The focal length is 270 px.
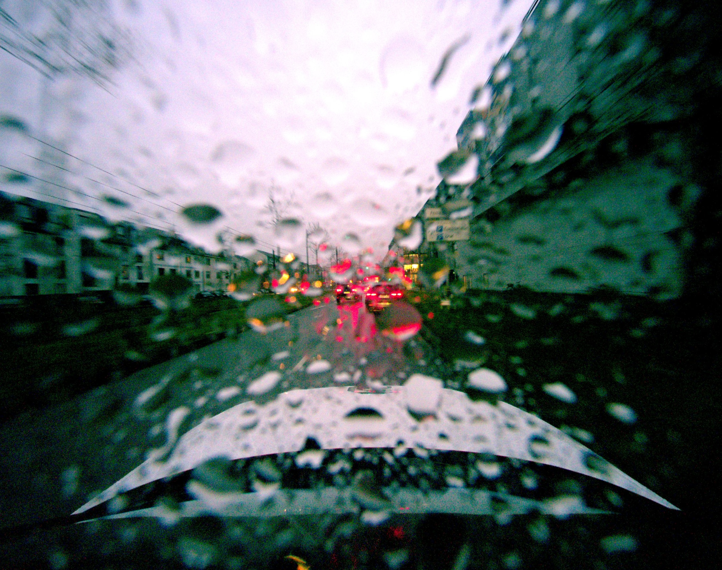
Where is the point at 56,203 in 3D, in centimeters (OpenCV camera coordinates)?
(-572, -146, 499)

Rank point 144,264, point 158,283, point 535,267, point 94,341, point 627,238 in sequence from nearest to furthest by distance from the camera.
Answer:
point 94,341 → point 627,238 → point 535,267 → point 144,264 → point 158,283

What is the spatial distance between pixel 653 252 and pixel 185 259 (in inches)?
2638

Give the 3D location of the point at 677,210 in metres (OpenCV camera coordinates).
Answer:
(14.63, -3.37, 12.71)

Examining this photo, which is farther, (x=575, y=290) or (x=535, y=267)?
(x=535, y=267)

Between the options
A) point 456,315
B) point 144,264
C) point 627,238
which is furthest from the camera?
point 144,264

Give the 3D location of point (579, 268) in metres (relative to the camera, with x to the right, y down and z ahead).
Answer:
(14.78, -1.03, 18.69)

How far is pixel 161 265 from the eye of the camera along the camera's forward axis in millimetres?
49631

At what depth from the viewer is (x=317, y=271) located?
30.8 metres

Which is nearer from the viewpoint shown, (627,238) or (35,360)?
(35,360)

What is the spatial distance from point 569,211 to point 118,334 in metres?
25.8

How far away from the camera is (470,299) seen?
61.1 ft

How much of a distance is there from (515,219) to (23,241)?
2063 inches

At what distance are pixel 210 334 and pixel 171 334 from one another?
1.22 metres

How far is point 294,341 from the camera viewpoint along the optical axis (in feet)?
23.8

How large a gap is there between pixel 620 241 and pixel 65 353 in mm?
23240

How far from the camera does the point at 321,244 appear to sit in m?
31.5

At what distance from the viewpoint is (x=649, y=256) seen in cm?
1403

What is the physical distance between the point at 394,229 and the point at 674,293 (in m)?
13.7

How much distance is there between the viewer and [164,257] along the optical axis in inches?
1972

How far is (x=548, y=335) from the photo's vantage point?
19.7 ft

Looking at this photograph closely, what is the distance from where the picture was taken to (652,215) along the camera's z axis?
13792 mm

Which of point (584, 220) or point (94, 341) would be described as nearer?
point (94, 341)
